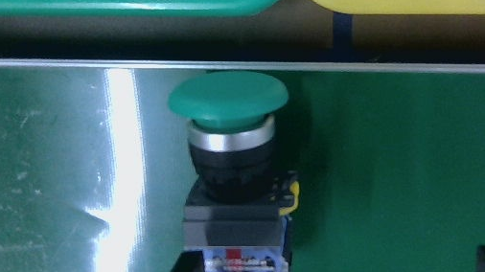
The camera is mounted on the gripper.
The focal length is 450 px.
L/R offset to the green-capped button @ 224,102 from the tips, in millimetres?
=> 37 millimetres to the left
